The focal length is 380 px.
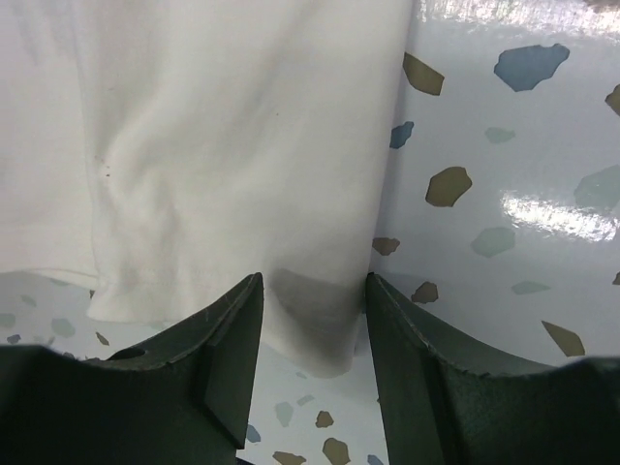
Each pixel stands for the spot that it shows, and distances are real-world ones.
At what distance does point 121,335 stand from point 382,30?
20.2 centimetres

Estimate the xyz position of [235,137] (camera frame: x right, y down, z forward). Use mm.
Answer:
(-31, -39, 145)

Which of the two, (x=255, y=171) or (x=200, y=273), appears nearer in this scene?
(x=255, y=171)

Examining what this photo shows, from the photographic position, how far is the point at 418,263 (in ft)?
0.47

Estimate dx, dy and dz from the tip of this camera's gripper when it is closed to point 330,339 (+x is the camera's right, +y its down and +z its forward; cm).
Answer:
(0.7, 2.5, 1.3)

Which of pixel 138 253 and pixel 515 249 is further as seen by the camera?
pixel 138 253

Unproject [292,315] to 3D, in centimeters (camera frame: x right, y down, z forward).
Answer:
(-1.1, 3.3, 16.3)

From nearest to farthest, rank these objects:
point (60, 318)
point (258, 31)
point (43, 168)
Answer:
1. point (258, 31)
2. point (43, 168)
3. point (60, 318)

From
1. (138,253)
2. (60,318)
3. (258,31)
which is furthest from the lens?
(60,318)

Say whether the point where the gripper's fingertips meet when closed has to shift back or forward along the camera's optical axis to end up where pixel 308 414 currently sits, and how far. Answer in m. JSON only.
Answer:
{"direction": "forward", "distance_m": 0.040}

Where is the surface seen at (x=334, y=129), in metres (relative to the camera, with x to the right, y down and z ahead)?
(0.006, -0.038, 0.132)

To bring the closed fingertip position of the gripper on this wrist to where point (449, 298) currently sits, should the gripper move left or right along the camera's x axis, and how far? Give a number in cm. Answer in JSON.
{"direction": "right", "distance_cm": 5.1}

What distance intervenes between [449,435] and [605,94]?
105 mm

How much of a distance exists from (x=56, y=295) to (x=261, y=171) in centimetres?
16.2

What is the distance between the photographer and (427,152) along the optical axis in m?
0.13

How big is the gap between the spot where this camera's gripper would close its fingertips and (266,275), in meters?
0.02

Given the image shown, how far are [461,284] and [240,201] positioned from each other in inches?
3.62

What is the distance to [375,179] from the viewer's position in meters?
0.13

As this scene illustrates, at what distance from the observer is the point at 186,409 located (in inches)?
2.53

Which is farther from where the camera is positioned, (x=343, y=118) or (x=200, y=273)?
(x=200, y=273)

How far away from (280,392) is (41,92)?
0.590 feet

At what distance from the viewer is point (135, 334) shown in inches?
8.27

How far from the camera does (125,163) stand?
0.16 meters

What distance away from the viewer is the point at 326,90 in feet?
0.42

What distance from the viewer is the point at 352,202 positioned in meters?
0.14

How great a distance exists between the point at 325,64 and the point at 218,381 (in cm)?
10.3

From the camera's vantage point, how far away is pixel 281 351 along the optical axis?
0.561 ft
